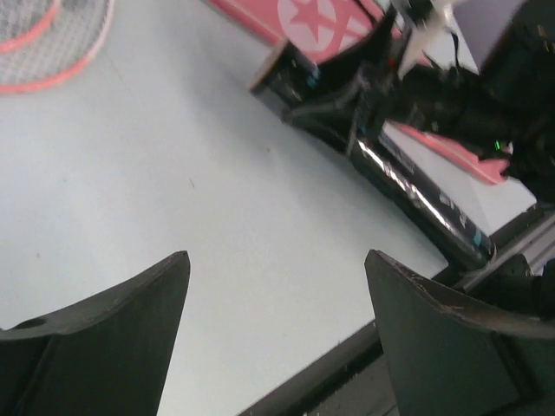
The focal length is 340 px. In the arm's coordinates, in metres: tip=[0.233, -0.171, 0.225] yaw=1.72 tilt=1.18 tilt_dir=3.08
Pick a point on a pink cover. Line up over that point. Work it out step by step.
Pink cover: pixel (323, 28)
Where the gripper would land: (185, 277)
Error right in the picture ≈ 0.165 m
Error up in the picture ≈ 0.345 m
Picture right, in the arm's axes = (cos(yaw), sin(yaw)) = (cos(1.72), sin(1.72)) = (-0.149, 0.989)
Picture up, in the arm's axes = (-sin(yaw), cos(yaw)) = (-0.989, -0.149)
Move = error right × picture right + error up × picture up = 0.165 × (-0.149, 0.989) + 0.345 × (-0.989, -0.149) = (-0.366, 0.112) m
Goal = tip + move = (0.233, -0.171) + (-0.366, 0.112) = (-0.133, -0.059) m
Length of the move = √((-0.366)² + 0.112²) = 0.383 m
Lined up before moving (within 0.02 m)? 0.383 ≥ 0.02, so no
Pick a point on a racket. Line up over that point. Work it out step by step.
Racket: pixel (74, 38)
Where the gripper would land: (185, 277)
Error right in the picture ≈ -0.125 m
Error up in the picture ≈ 0.234 m
Picture right, in the arm's axes = (cos(yaw), sin(yaw)) = (cos(1.72), sin(1.72)) = (-0.149, 0.989)
Picture up, in the arm's axes = (-sin(yaw), cos(yaw)) = (-0.989, -0.149)
Move = error right × picture right + error up × picture up = -0.125 × (-0.149, 0.989) + 0.234 × (-0.989, -0.149) = (-0.213, -0.158) m
Goal = tip + move = (0.233, -0.171) + (-0.213, -0.158) = (0.020, -0.329) m
Length of the move = √((-0.213)² + (-0.158)²) = 0.265 m
Lined up before moving (within 0.02 m)? 0.265 ≥ 0.02, so no
